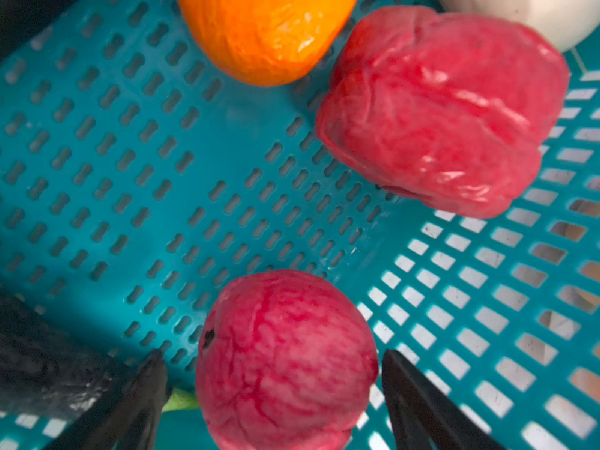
Is the orange @ (262, 35) nearer to the camera than the white cabbage @ (531, 15), or the other way round? -> the orange
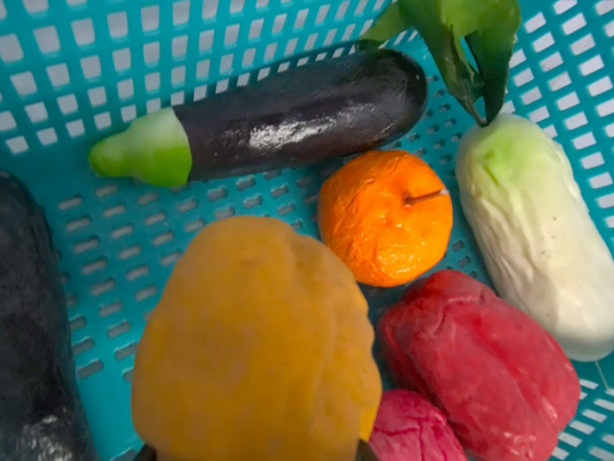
Is the white cabbage @ (536, 235) nearer to the camera than the yellow-orange mango @ (252, 344), or the other way round? -> the yellow-orange mango
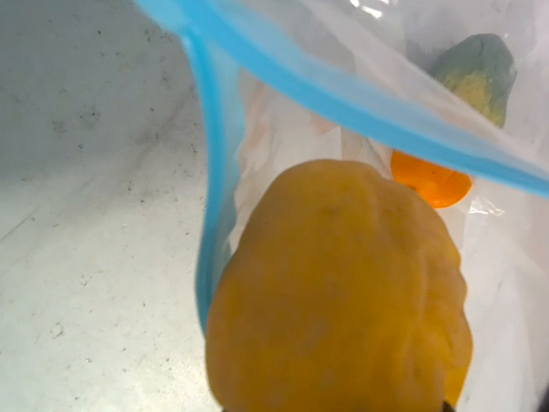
Is the surface at (413, 215) nearer to the camera than the surface at (44, 11), or the other way round? -> the surface at (413, 215)
